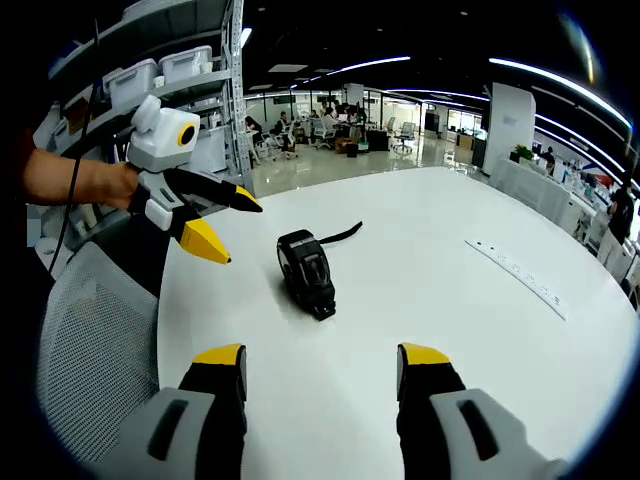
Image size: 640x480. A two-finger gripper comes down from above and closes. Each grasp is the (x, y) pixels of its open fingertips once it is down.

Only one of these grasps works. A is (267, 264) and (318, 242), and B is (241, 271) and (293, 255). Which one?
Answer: A

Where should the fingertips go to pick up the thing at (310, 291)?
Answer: [[281, 274], [329, 257]]

